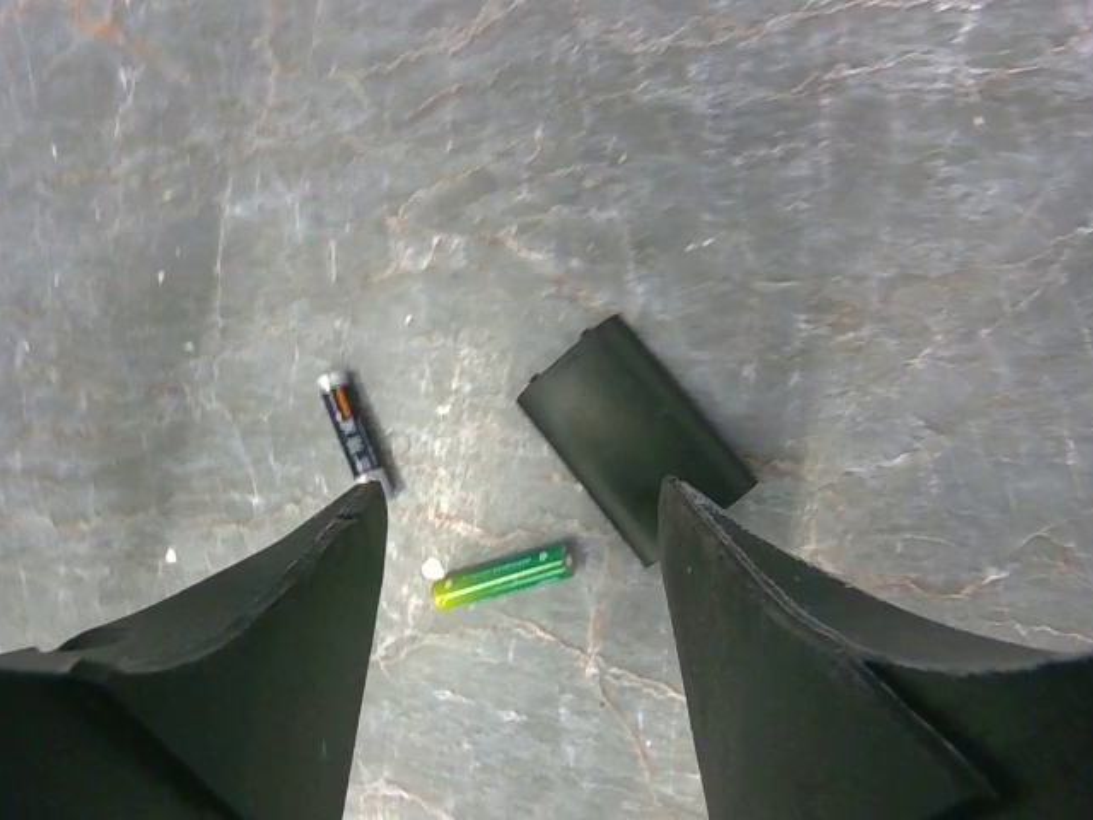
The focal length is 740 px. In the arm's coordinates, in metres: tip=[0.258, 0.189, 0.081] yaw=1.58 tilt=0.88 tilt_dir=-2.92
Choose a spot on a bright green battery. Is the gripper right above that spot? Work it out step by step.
Bright green battery: pixel (502, 576)
Where the gripper would land: (580, 465)
Error right in the image ≈ -0.023 m
Error up in the image ≈ -0.033 m
Image right, in the arm's axes = (cos(yaw), sin(yaw)) = (cos(1.58), sin(1.58)) = (-0.009, 1.000)
Image up, in the arm's axes = (-sin(yaw), cos(yaw)) = (-1.000, -0.009)
Move = error right × image right + error up × image up = -0.023 × (-0.009, 1.000) + (-0.033) × (-1.000, -0.009) = (0.033, -0.023) m
New position = tip + move = (0.258, 0.189) + (0.033, -0.023) = (0.291, 0.166) m
Length of the move = √(0.033² + (-0.023)²) = 0.040 m
Lined up (within 0.02 m)? 0.040 ≥ 0.02, so no
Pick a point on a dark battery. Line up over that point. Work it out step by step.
Dark battery: pixel (337, 385)
Where the gripper would land: (580, 465)
Error right in the image ≈ -0.076 m
Error up in the image ≈ 0.024 m
Image right, in the arm's axes = (cos(yaw), sin(yaw)) = (cos(1.58), sin(1.58)) = (-0.009, 1.000)
Image up, in the arm's axes = (-sin(yaw), cos(yaw)) = (-1.000, -0.009)
Move = error right × image right + error up × image up = -0.076 × (-0.009, 1.000) + 0.024 × (-1.000, -0.009) = (-0.023, -0.076) m
New position = tip + move = (0.258, 0.189) + (-0.023, -0.076) = (0.235, 0.113) m
Length of the move = √((-0.023)² + (-0.076)²) = 0.079 m
Lined up before the move (within 0.02 m)? 0.079 ≥ 0.02, so no
